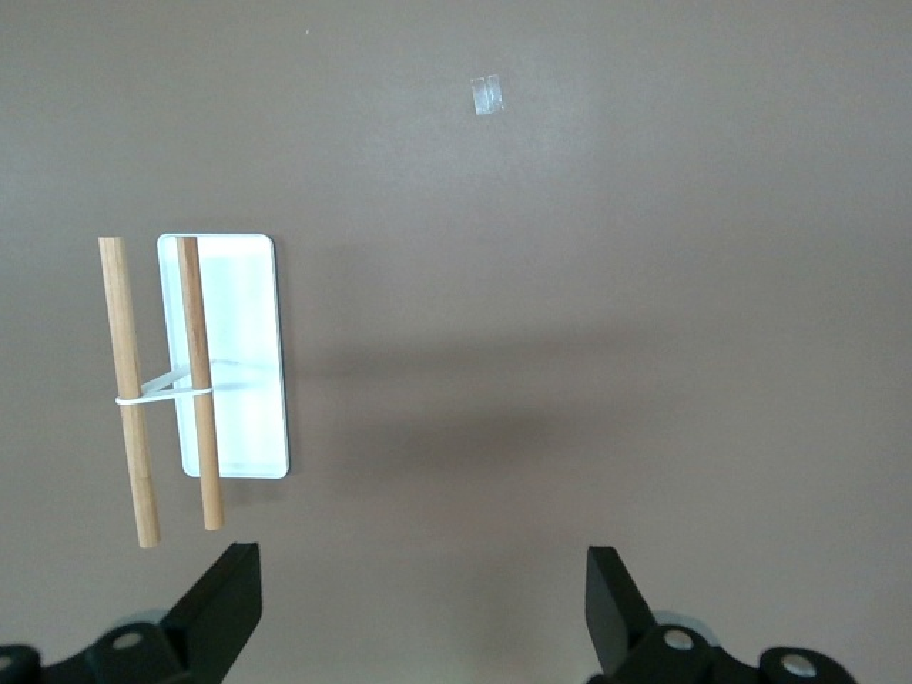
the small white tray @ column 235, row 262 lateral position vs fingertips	Left 19.7 cm
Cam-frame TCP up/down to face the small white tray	Up
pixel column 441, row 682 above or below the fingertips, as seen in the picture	Below
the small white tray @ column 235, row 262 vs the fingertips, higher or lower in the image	Higher
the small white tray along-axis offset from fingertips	35.4 cm
